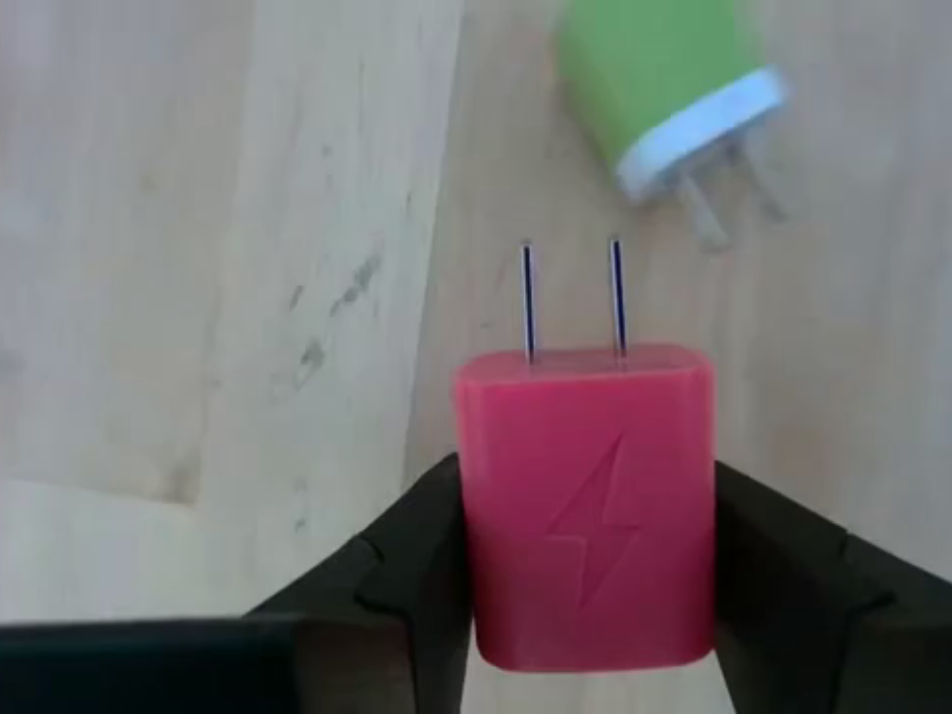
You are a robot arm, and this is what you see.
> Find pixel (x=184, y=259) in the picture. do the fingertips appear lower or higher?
The fingertips are lower in the picture.
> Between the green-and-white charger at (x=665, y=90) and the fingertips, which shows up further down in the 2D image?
The fingertips are further down in the 2D image.
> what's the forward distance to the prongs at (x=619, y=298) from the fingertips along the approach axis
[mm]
Close to 39mm.
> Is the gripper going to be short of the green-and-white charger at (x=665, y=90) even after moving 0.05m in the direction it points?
nope
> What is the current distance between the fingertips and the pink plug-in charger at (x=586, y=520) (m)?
About 0.030m.
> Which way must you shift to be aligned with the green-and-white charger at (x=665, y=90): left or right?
Right, that's it.
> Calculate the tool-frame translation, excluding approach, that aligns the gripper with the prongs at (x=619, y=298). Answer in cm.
Move 1.2cm right and 2.1cm up.
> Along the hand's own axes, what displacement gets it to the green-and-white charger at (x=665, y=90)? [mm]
Go 16mm right, 62mm up and 25mm forward.
